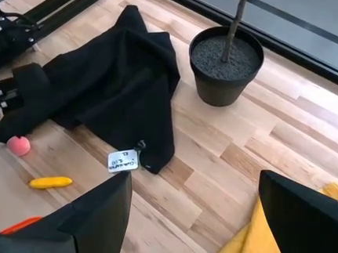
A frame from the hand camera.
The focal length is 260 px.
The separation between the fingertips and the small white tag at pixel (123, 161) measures 33.3 cm.
